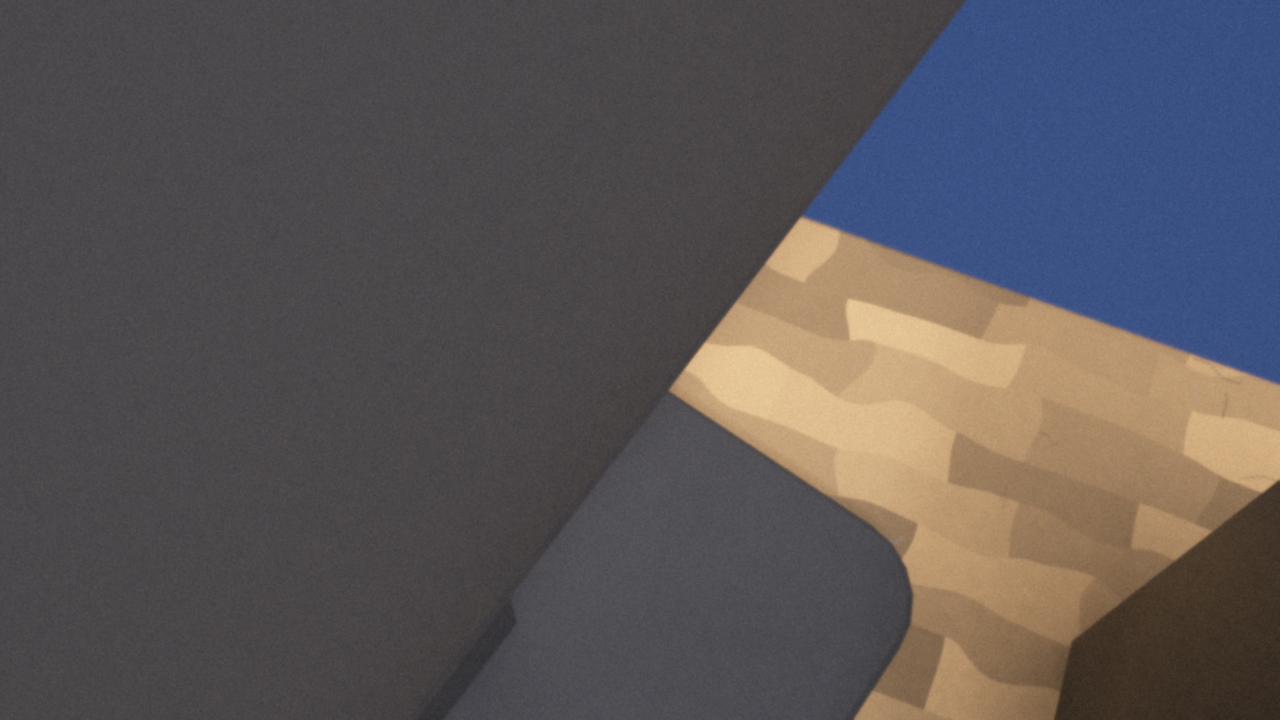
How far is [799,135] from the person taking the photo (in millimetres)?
320

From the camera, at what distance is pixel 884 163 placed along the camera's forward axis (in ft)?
3.990

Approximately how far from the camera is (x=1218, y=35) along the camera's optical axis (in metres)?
1.270

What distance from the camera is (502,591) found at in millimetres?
323

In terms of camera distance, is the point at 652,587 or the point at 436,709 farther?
the point at 652,587

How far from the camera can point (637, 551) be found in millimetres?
416

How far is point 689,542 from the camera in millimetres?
417

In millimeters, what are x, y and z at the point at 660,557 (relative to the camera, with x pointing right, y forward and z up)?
(6, 415, -56)

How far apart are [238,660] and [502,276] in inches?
2.59

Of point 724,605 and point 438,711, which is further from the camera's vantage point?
point 724,605

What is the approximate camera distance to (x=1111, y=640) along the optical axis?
0.373m

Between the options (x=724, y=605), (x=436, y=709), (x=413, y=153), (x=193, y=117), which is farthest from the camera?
(x=724, y=605)

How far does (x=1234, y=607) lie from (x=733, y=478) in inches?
6.49

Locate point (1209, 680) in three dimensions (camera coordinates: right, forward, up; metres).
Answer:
(0.112, 0.288, -0.063)

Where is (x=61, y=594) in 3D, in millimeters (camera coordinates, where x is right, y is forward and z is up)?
(-60, 151, -24)

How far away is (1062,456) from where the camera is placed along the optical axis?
43.9cm

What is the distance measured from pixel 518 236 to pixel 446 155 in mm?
36

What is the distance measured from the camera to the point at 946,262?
1.180m

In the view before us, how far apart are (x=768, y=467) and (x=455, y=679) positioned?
11.0 cm

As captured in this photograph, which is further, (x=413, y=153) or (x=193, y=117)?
(x=413, y=153)

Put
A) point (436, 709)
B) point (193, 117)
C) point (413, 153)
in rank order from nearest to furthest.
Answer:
point (193, 117) → point (413, 153) → point (436, 709)

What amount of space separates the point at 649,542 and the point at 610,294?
167 millimetres

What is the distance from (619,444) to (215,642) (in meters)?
0.158
